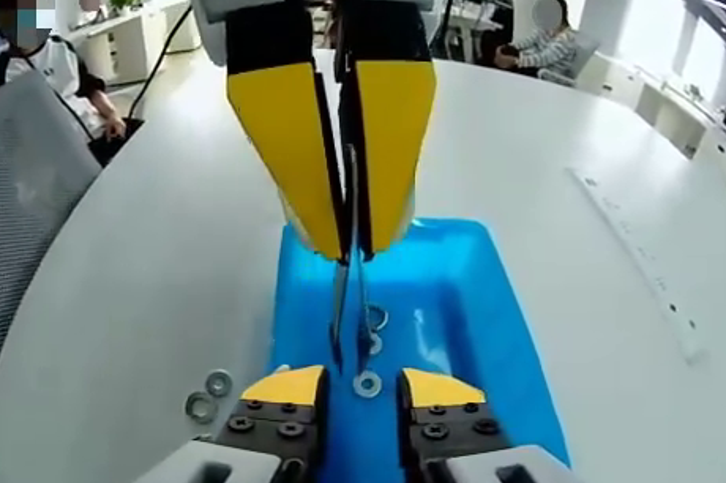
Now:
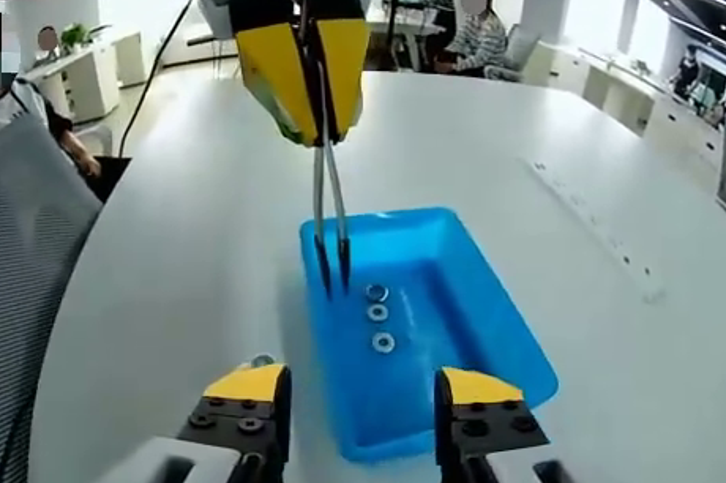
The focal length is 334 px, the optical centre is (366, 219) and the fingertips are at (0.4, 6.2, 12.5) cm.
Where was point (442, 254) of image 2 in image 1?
[464, 277]
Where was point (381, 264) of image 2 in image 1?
[396, 281]
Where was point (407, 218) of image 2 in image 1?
[435, 229]
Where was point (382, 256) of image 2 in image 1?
[398, 272]
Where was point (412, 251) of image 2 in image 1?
[432, 270]
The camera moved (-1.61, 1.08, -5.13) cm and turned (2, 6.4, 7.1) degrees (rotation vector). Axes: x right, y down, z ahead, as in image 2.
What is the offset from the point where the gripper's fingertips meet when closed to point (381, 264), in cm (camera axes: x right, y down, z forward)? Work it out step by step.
In image 1: (396, 281)
Lens distortion: small
Without the rotation = (396, 281) rotated by (-2, -6.4, -7.1) degrees = (367, 291)
Parallax in y = 291 - 264 = 27 px
Pixels from centre = 291 - 219 = 72 px
Depth = (focal length * move down - pixels from centre * move ahead) / parallax = (334 * 1.08 - 72 * (-5.13)) / 27 = (360.72 - (-369.36)) / 27 = 730.08 / 27 = 27.0 cm
Right of the camera = (x - centre x) * depth / focal length = (381 - 366) * 27.0 / 334 = 1.2 cm
Down from the camera = (y - centre y) * depth / focal length = (264 - 219) * 27.0 / 334 = 3.6 cm
Offset = (right, down, depth) - fingertips = (1.2, 3.6, 27.0) - (0.4, 6.2, 12.5) = (0.8, -2.6, 14.5) cm
Between the fingers? no
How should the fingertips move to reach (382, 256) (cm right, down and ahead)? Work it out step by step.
In image 1: (398, 272)
Lens distortion: small
Without the rotation = (398, 272) rotated by (-2, -6.4, -7.1) degrees = (368, 282)
Parallax in y = 282 - 256 = 26 px
Pixels from centre = 282 - 219 = 63 px
Depth = (focal length * move down - pixels from centre * move ahead) / parallax = (334 * 1.08 - 63 * (-5.13)) / 26 = (360.72 - (-323.19)) / 26 = 683.91 / 26 = 26.3 cm
Right of the camera = (x - centre x) * depth / focal length = (382 - 366) * 26.3 / 334 = 1.3 cm
Down from the camera = (y - centre y) * depth / focal length = (256 - 219) * 26.3 / 334 = 2.9 cm
Offset = (right, down, depth) - fingertips = (1.3, 2.9, 26.3) - (0.4, 6.2, 12.5) = (0.9, -3.3, 13.8) cm
Between the fingers? no
